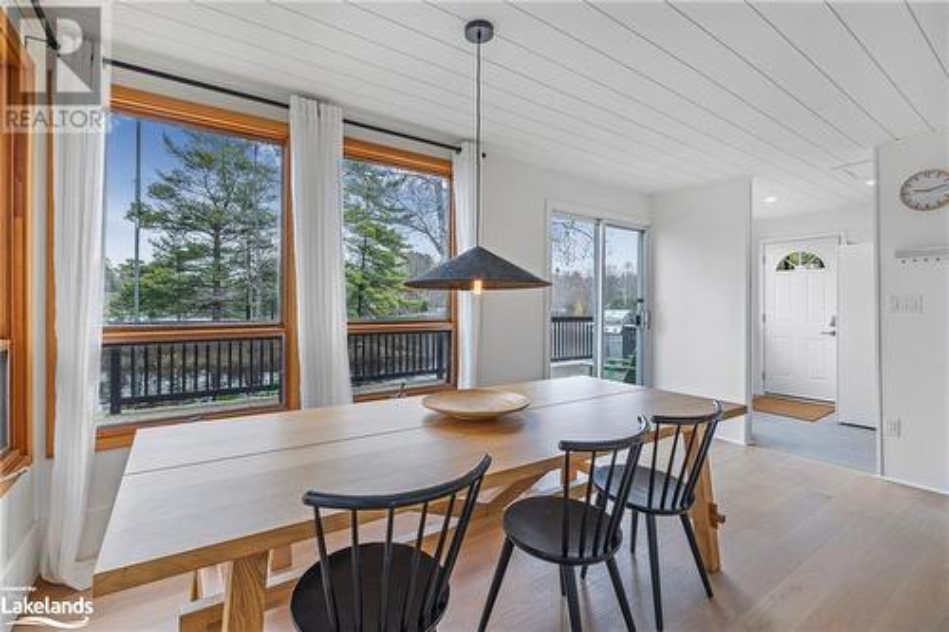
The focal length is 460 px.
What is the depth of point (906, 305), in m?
3.33
